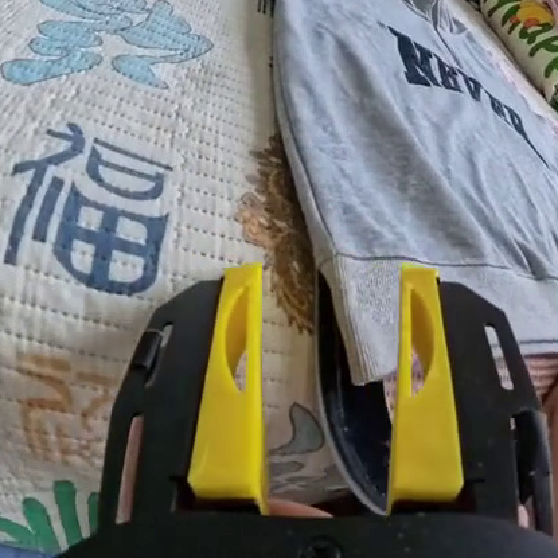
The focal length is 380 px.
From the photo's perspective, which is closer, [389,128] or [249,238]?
[249,238]

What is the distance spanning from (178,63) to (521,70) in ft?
6.722

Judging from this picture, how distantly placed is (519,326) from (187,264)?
1.142 feet

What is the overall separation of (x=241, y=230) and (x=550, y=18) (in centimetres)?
236.9

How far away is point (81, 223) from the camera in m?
0.231

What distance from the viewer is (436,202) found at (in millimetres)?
373

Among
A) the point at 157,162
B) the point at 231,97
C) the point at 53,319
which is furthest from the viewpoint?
the point at 231,97

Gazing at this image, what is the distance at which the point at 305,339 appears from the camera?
277mm

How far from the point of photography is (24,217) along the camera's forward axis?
21.1cm

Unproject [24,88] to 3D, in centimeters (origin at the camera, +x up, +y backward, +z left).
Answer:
(15.0, -24.9, 21.4)

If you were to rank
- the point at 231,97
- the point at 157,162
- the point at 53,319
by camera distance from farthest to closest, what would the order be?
the point at 231,97
the point at 157,162
the point at 53,319

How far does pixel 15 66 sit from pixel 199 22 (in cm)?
24.8

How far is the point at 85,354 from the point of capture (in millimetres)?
212

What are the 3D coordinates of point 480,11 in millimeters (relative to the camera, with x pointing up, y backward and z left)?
(1817, -1907, -1316)

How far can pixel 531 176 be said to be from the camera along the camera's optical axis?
22.25 inches

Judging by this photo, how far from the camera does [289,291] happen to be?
0.933 feet

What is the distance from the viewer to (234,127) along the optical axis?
0.348 m

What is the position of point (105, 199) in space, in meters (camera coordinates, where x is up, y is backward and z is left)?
(0.053, -0.246, 0.122)

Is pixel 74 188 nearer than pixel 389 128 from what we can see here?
Yes

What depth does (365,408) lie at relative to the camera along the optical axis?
0.886 ft

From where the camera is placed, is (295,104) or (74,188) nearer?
(74,188)

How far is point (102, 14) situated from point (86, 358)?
37.1 centimetres

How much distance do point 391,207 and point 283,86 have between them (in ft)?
0.587
